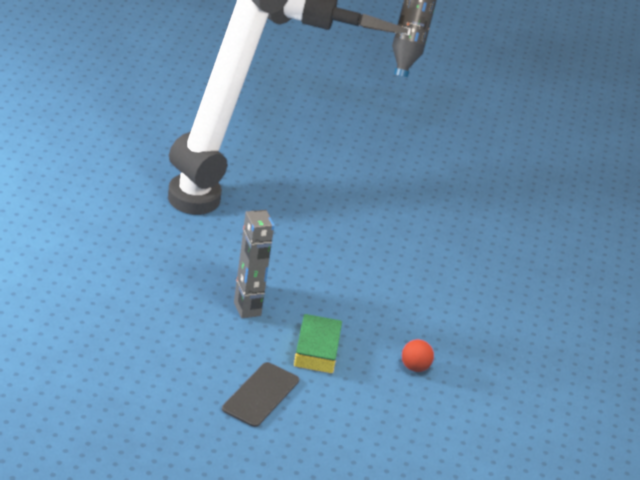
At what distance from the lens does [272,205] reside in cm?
302.7

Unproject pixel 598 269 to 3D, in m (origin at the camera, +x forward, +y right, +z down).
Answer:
(3.003, 0.547, 0.058)

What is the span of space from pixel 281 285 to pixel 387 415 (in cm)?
37.2

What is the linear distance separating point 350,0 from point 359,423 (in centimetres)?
149.6

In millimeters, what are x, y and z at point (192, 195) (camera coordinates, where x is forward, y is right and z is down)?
(2958, -247, -86)

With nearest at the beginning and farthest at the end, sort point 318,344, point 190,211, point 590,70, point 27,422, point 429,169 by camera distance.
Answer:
point 27,422 → point 318,344 → point 190,211 → point 429,169 → point 590,70

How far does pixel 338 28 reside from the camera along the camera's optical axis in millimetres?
3639

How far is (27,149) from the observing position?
10.064ft

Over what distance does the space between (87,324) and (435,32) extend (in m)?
1.388

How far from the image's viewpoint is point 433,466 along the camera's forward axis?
8.216 feet

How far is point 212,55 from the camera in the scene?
3459 mm

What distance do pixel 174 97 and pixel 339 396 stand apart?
961 mm

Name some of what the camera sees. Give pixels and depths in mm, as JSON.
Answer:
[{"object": "sponge", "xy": [318, 343], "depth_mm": 2657}, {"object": "ball", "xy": [417, 355], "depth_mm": 2649}]

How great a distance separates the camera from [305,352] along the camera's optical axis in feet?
8.641

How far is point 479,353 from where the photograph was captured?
2.750m

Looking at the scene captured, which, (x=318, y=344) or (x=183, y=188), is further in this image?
(x=183, y=188)

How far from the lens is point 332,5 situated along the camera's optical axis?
3.139 m

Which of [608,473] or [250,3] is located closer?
[608,473]
